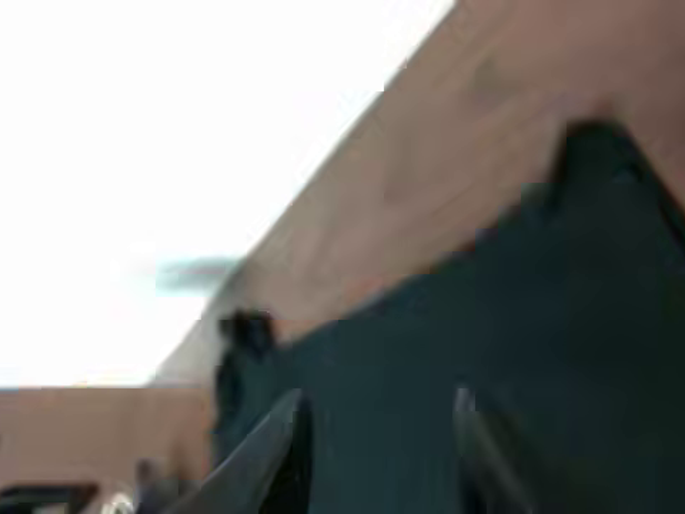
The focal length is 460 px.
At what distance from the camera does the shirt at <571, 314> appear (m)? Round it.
That's 0.20m.
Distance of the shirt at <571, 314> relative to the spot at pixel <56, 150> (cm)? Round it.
Straight line: 41cm.
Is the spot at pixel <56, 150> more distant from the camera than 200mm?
Yep
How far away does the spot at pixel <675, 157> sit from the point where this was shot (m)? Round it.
0.17m.
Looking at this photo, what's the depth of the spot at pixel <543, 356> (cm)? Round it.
Looks like 21cm.
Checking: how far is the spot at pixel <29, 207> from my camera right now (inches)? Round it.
The spot at pixel <29, 207> sits about 19in away.
